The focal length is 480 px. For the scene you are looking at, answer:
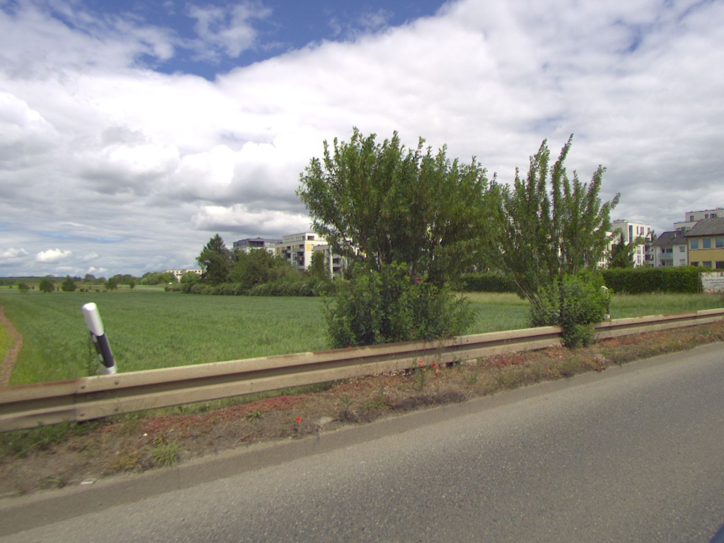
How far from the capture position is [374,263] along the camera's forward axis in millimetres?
6110

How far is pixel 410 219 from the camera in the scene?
576cm

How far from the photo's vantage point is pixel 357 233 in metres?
6.03

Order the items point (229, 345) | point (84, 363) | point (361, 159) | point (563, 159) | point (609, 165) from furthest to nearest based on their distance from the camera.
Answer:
point (229, 345)
point (84, 363)
point (563, 159)
point (609, 165)
point (361, 159)

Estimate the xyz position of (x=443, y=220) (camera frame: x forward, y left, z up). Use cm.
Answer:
(583, -100, 60)

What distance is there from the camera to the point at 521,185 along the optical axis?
8980 mm

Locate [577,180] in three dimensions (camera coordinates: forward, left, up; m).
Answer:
(7.86, -3.57, 1.44)

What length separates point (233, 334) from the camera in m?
21.4

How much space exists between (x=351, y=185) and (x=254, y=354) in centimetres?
1080

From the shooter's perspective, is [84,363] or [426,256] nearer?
[426,256]

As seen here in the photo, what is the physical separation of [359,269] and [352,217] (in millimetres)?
633

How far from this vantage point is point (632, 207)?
9.50 meters

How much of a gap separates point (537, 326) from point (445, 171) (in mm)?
2743

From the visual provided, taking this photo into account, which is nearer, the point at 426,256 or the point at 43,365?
the point at 426,256

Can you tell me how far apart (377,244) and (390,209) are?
62cm

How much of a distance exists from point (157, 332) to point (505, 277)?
20187 mm

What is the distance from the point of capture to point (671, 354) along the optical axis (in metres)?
8.14

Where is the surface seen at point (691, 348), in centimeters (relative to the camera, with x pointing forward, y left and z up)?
(866, -598, -133)

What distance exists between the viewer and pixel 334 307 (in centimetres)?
583

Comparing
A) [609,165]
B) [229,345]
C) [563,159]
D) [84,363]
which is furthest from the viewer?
[229,345]

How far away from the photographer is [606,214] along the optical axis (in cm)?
850

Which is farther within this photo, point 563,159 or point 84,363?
point 84,363

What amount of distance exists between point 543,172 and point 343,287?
3.89m
